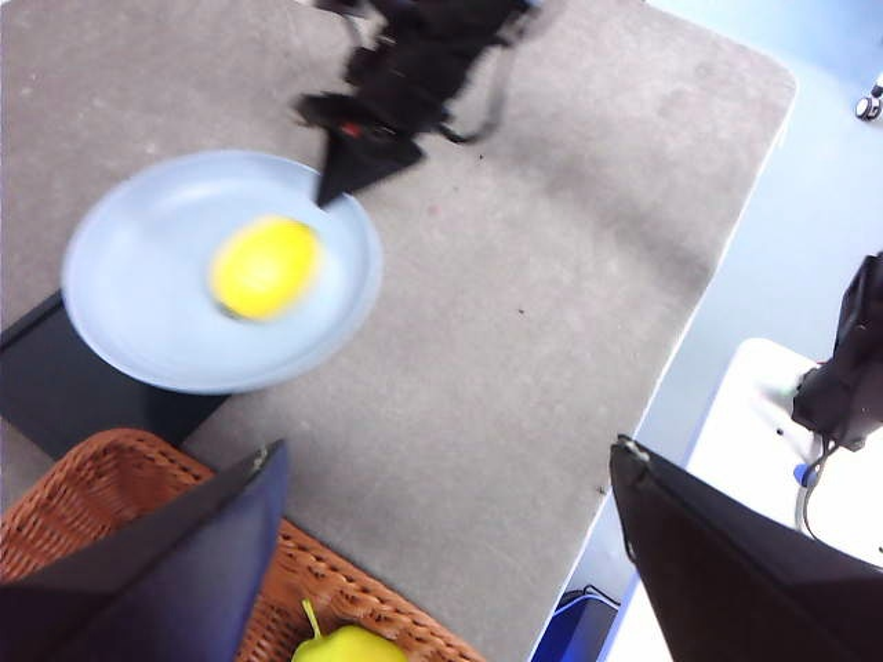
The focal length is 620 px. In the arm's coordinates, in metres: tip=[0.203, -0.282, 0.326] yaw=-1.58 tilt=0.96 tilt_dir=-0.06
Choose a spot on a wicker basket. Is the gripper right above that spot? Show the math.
Wicker basket: pixel (83, 504)
Spot straight below the gripper: (417, 647)
Error right in the image ≈ -0.207 m
Error up in the image ≈ 0.078 m
Image right, in the arm's axes = (cos(yaw), sin(yaw)) = (cos(-1.58), sin(-1.58)) = (-0.009, -1.000)
Image up, in the arm's axes = (-sin(yaw), cos(yaw)) = (1.000, -0.009)
Move = error right × image right + error up × image up = -0.207 × (-0.009, -1.000) + 0.078 × (1.000, -0.009) = (0.080, 0.206) m
New position = tip + move = (0.203, -0.282) + (0.080, 0.206) = (0.283, -0.076) m
Length of the move = √(0.080² + 0.206²) = 0.221 m
Lined up (within 0.02 m)? 0.221 ≥ 0.02, so no
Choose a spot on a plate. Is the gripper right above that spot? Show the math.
Plate: pixel (167, 305)
Spot straight below the gripper: (417, 647)
Error right in the image ≈ -0.204 m
Error up in the image ≈ 0.246 m
Image right, in the arm's axes = (cos(yaw), sin(yaw)) = (cos(-1.58), sin(-1.58)) = (-0.009, -1.000)
Image up, in the arm's axes = (-sin(yaw), cos(yaw)) = (1.000, -0.009)
Move = error right × image right + error up × image up = -0.204 × (-0.009, -1.000) + 0.246 × (1.000, -0.009) = (0.248, 0.202) m
New position = tip + move = (0.203, -0.282) + (0.248, 0.202) = (0.451, -0.080) m
Length of the move = √(0.248² + 0.202²) = 0.320 m
Lined up (within 0.02 m)? 0.320 ≥ 0.02, so no
